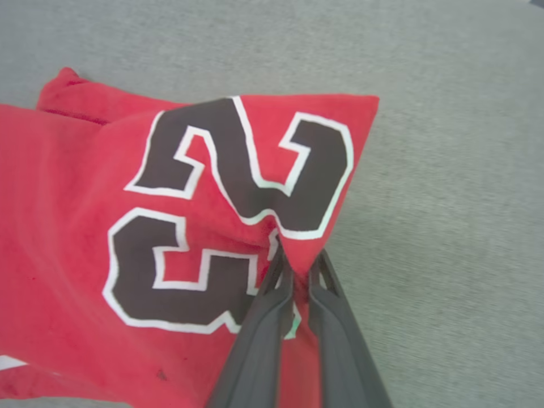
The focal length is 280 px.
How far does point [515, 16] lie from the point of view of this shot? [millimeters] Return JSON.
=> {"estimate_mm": 208}
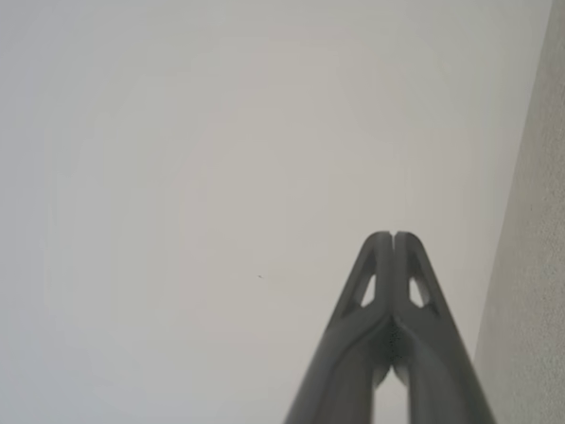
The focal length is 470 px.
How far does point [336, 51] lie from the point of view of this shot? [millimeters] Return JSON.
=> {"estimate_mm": 514}
